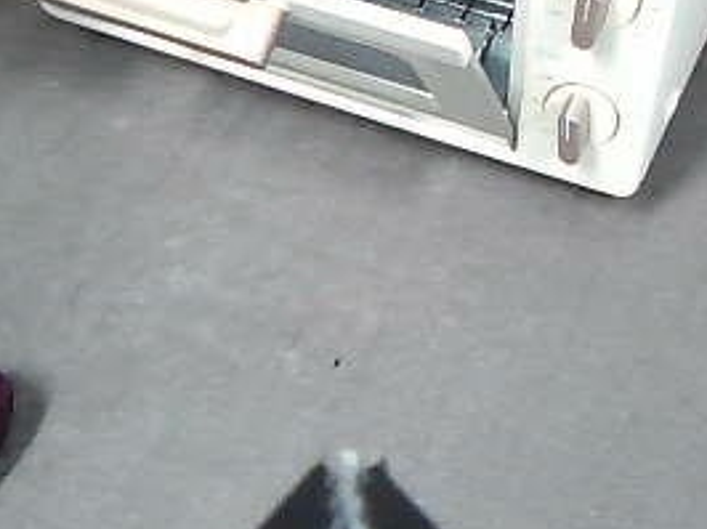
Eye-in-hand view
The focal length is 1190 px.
Operator: How far do you reckon the point at [530, 229] is from the point at [421, 206]? [cm] A rough figure will do. Return JSON.
Robot: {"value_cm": 6}
Operator: How much distance separates the camera from the point at [309, 86]? [cm] A rough figure will do. Return JSON.
Robot: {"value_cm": 66}
Operator: Distance between the point at [309, 86] and the point at [703, 94] please
[cm] A rough figure will do. Return JSON.
Robot: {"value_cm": 23}
Operator: The point at [421, 206] — depth? [cm] A rough figure will do. Return JSON.
Robot: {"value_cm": 64}
Operator: distance from camera to the point at [703, 423]? [cm] A rough figure will do. Return JSON.
Robot: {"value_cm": 56}
Operator: Please tell me the depth of the point at [190, 150] as seen from the camera. [cm] A rough figure will do. Return JSON.
Robot: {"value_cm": 67}
Operator: Calculate the distance from the point at [703, 423] to the point at [280, 293]. [cm] A rough figure will do. Return JSON.
Robot: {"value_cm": 22}
Operator: Give me the range from the camera to the point at [530, 229]. [cm] A rough figure will do. Return JSON.
Robot: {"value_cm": 63}
